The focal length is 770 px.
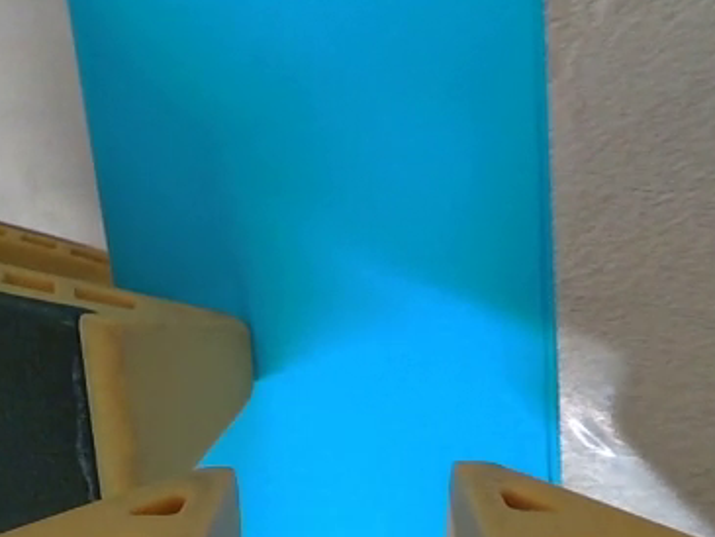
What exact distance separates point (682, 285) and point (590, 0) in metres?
0.034

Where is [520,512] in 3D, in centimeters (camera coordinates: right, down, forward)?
(1.6, 2.5, 8.0)

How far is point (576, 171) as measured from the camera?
0.093m

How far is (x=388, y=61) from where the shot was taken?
0.356 feet

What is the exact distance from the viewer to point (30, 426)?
10.6 centimetres

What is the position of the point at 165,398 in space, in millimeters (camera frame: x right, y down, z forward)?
(-29, 20, 118)

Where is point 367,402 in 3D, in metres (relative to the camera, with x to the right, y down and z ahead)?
(0.002, 0.022, 0.131)

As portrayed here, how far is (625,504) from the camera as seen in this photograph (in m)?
0.101

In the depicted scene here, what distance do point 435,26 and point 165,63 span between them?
57 millimetres

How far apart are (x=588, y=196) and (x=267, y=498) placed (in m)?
0.095

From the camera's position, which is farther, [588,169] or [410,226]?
[410,226]

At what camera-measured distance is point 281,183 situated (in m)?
0.129

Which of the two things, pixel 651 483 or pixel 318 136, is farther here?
pixel 318 136

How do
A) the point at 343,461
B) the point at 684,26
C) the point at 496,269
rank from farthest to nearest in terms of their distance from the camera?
1. the point at 343,461
2. the point at 496,269
3. the point at 684,26

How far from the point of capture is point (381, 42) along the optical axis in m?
0.109

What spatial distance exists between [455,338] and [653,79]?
0.155 feet

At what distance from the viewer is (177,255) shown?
0.148 meters

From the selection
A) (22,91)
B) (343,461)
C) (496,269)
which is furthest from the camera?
(22,91)

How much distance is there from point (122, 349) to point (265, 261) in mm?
35

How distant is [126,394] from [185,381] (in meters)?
0.014

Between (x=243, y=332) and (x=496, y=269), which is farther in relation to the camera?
(x=243, y=332)

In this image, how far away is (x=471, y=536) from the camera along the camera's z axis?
3.24 inches

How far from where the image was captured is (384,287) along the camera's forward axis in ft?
0.398
